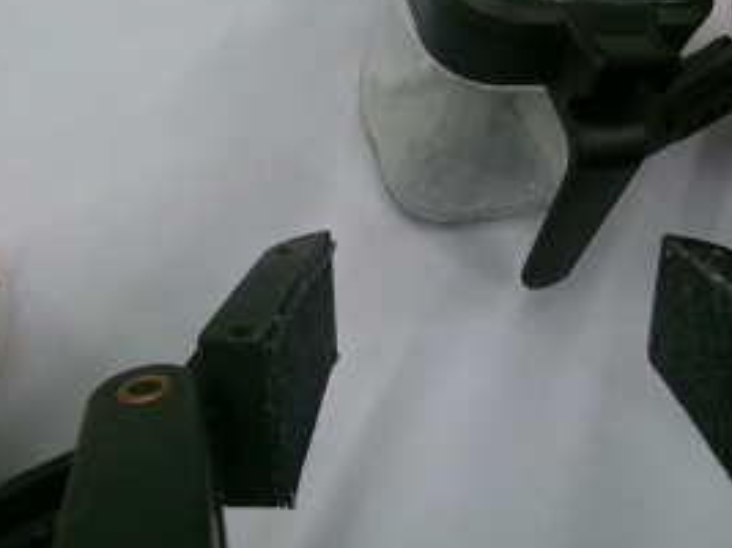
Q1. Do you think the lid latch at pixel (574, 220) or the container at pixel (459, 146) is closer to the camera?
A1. lid latch

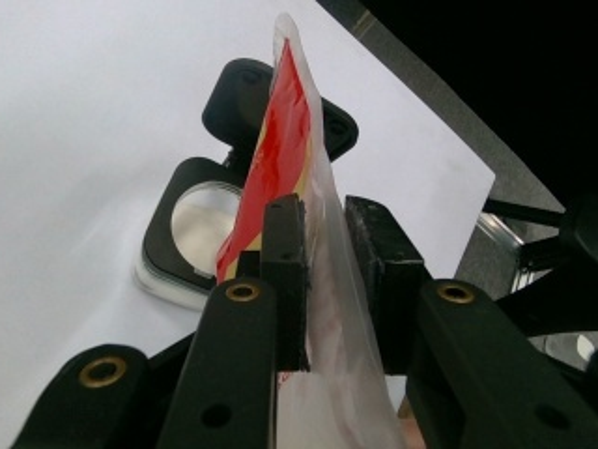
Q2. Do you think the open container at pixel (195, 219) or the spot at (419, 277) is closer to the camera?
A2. spot at (419, 277)

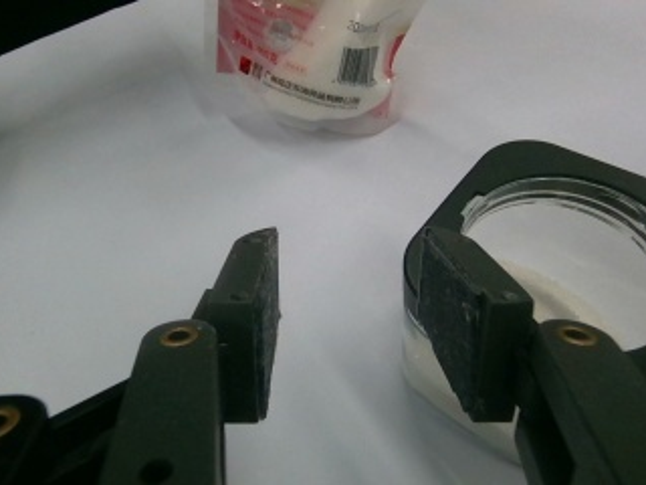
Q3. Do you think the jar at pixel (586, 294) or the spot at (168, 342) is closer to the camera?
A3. spot at (168, 342)

